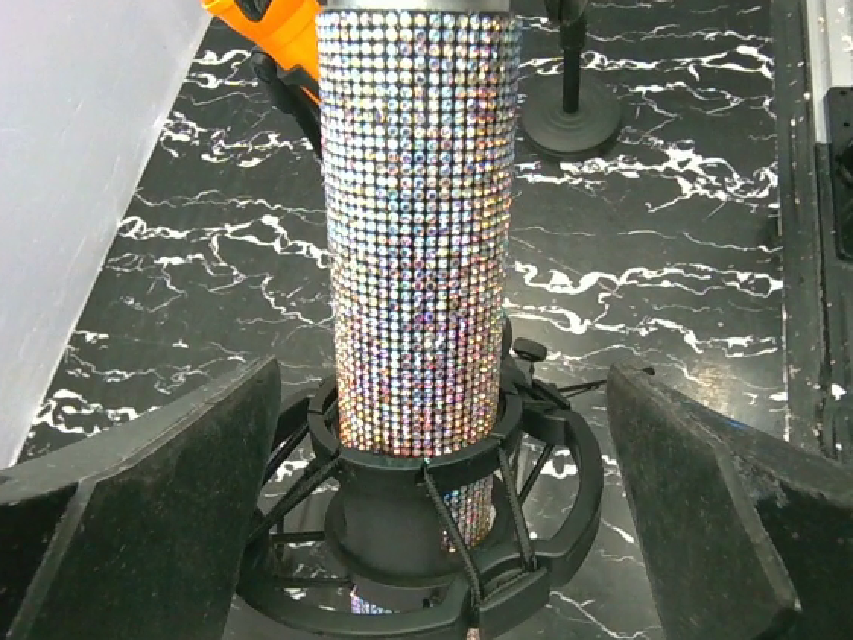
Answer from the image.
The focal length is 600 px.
Suppose the photo fades out column by column, beginning on the right. Is the orange microphone at column 283, row 34 gone before the middle of the picture?
Answer:
no
A tool is carried from the glittery microphone at column 418, row 26 straight over to the orange microphone at column 283, row 34. Does it head right or left in the picture?
Answer:
left
If the gripper always grabs whichever remaining object is closest to the camera, would it grab the orange microphone at column 283, row 34 earlier than the glittery microphone at column 418, row 26?
Answer:
no
Would an on-camera flash light the orange microphone at column 283, row 34 more strongly than the glittery microphone at column 418, row 26?
Answer:
no
